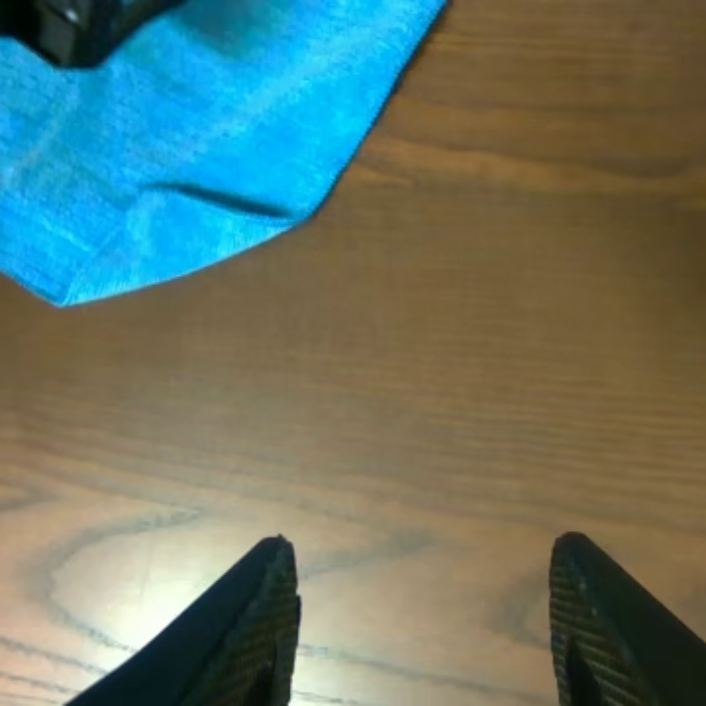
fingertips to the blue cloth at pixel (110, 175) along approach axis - 27.3 cm.
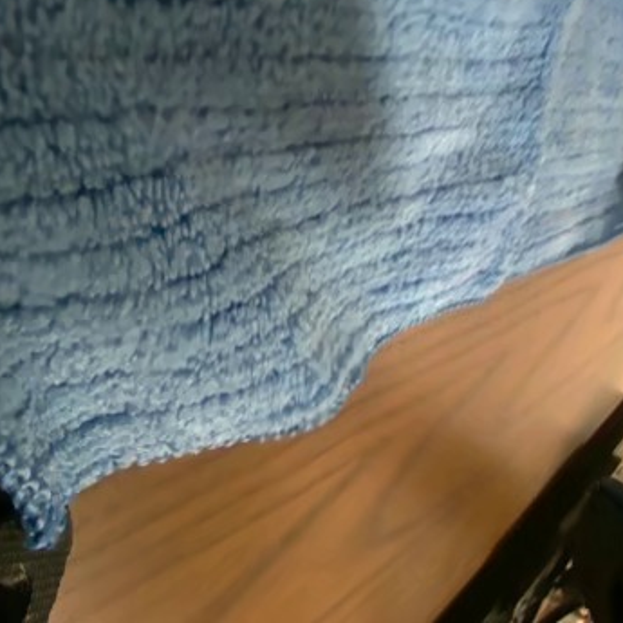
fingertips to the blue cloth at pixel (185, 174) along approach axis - 1.3 cm.
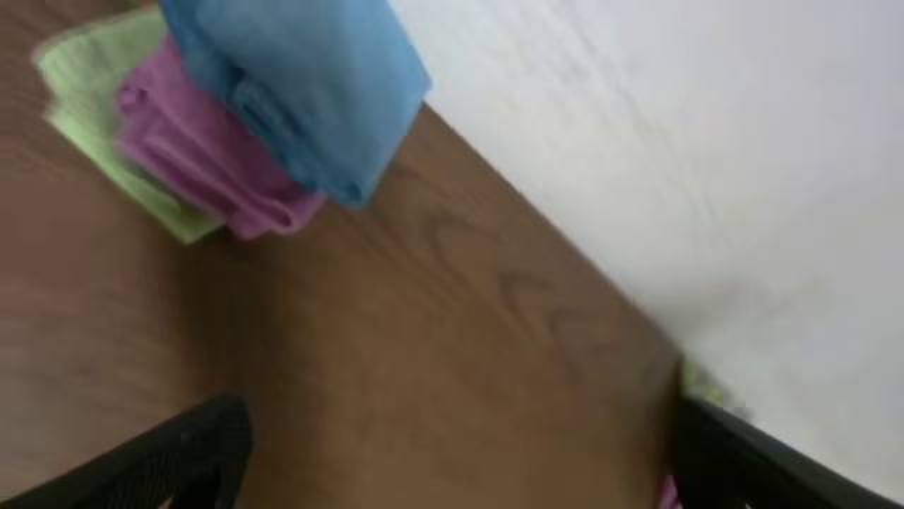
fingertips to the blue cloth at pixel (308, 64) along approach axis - 19.3 cm.
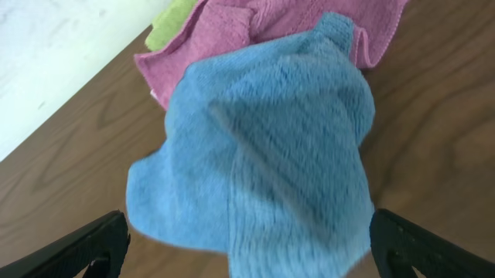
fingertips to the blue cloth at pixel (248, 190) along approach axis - 5.7 cm.
